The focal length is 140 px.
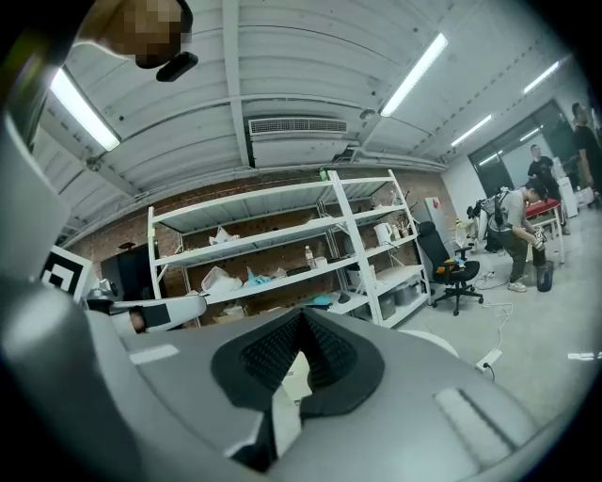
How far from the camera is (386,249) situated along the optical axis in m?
1.39

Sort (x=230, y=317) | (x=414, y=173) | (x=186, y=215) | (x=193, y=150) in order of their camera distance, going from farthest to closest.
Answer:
1. (x=414, y=173)
2. (x=193, y=150)
3. (x=186, y=215)
4. (x=230, y=317)

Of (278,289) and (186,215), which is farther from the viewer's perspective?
(278,289)

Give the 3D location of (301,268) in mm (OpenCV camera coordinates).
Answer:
(-10, 260, 1207)

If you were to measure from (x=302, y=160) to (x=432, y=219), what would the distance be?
87.54 inches

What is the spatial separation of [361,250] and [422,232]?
96.9 cm

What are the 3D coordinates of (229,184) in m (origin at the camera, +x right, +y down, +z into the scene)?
(-1.049, -0.791, 1.846)

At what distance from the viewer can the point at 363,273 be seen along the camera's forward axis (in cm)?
127.1

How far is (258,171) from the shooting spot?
1.83 meters

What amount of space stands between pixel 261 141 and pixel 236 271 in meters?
1.59

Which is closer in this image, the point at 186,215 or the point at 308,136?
the point at 186,215

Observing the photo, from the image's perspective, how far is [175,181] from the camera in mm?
1752

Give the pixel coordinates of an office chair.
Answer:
(451, 265)

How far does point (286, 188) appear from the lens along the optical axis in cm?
128.9

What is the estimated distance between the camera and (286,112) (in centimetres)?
137.8

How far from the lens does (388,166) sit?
2371 mm

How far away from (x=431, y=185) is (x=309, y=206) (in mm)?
3429

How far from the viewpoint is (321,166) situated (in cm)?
202.8
